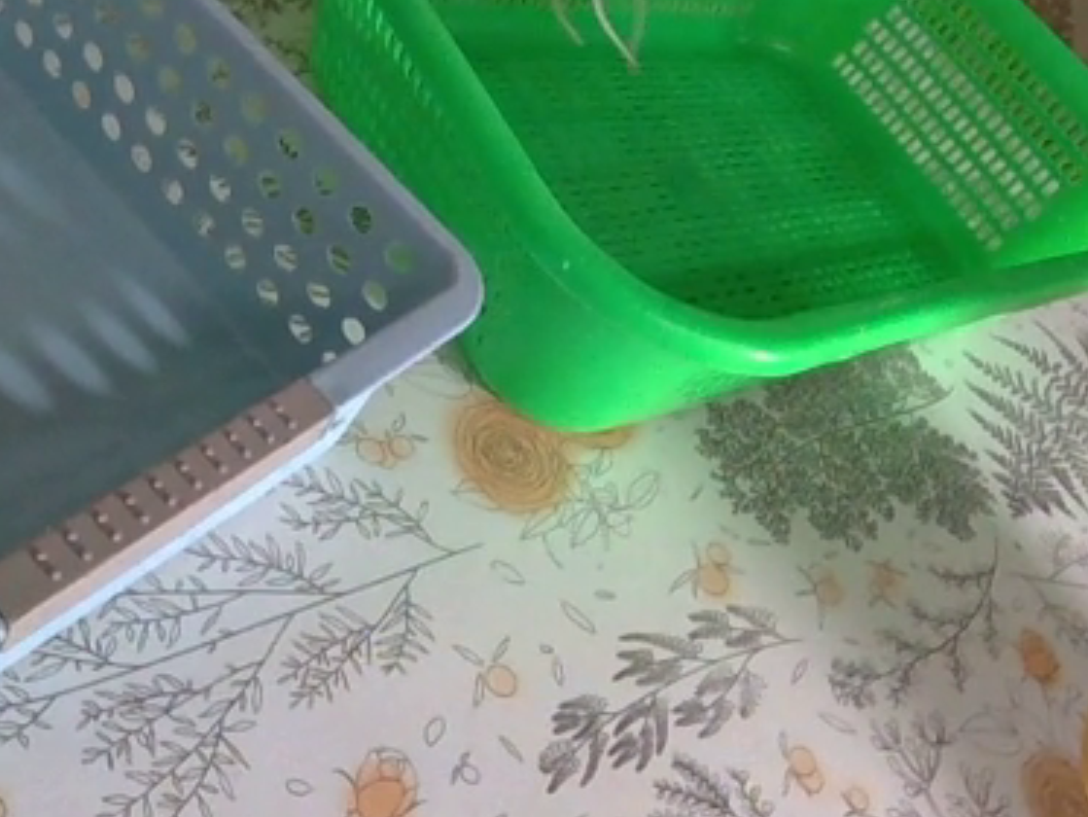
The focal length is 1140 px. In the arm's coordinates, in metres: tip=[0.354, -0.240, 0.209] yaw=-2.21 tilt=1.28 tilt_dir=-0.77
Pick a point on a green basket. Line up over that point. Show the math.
Green basket: at (721, 334)
Where the gripper would land: below the image
Offset right in the image ≈ 0.098 m
Offset up in the image ≈ 0.160 m
Image right, in the arm's axes = (cos(yaw), sin(yaw)) = (cos(-2.21), sin(-2.21)) = (-0.597, -0.803)
Image up, in the arm's axes = (-sin(yaw), cos(yaw)) = (0.803, -0.597)
Move = offset right * image right + offset up * image up = 0.098 * (-0.597, -0.803) + 0.160 * (0.803, -0.597) = (0.070, -0.174) m
Target = tip + move = (0.354, -0.240) + (0.070, -0.174) = (0.424, -0.414) m
Distance to move = sqrt(0.070^2 + (-0.174)^2) = 0.188 m
Lined up already (within 0.02 m)? 0.188 >= 0.02, so no
